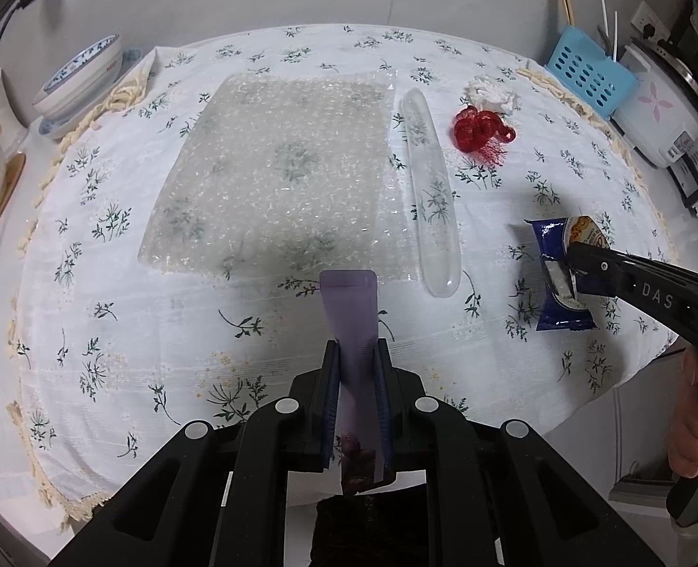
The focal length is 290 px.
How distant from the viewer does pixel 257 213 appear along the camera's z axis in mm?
194

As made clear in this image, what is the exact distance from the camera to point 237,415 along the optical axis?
0.148 metres

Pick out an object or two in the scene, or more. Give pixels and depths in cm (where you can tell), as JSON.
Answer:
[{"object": "bubble wrap sheet", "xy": [276, 173], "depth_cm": 20.7}, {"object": "clear plastic tube", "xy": [429, 192]}, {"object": "dark bin", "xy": [372, 541]}, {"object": "white rice cooker", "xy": [654, 116]}, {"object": "purple sachet", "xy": [353, 312], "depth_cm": 12.5}]

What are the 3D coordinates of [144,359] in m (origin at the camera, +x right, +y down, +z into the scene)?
(-0.132, 0.049, 0.151)

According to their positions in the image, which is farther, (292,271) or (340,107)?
(340,107)

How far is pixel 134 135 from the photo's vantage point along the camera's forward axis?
0.716ft

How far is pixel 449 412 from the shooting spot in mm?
71

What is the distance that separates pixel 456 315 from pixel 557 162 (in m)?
0.241

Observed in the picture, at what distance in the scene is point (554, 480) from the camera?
0.141ft

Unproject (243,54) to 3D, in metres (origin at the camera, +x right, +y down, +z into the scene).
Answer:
(-0.138, -0.295, 0.276)

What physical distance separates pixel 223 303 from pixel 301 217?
0.253 ft

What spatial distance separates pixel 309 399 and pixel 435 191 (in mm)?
184

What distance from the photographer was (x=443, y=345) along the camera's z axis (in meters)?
0.172

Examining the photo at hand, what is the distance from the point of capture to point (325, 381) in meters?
0.089

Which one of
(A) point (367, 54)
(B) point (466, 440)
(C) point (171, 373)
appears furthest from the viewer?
(A) point (367, 54)

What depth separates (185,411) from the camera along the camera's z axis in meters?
0.144

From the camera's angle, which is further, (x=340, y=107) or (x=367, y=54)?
(x=367, y=54)

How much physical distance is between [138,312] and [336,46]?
1.218 ft
